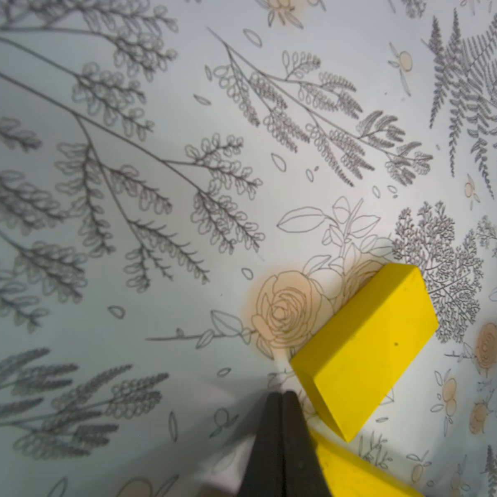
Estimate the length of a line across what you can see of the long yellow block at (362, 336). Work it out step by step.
True span ≈ 3.3 cm
Edges: (337, 312), (401, 374)
Apparent span = √((401 - 337)² + (374 - 312)²) = 89 px
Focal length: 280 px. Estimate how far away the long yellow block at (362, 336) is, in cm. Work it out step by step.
Distance = focal length × true span / apparent span = 280 × 3.3 / 89 = 10.4 cm
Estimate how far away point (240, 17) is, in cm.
8.7
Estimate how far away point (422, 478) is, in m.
0.141
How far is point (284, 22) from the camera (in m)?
0.094
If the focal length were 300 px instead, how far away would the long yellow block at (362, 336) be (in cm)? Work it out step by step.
Distance = focal length × true span / apparent span = 300 × 3.3 / 89 = 11.1 cm
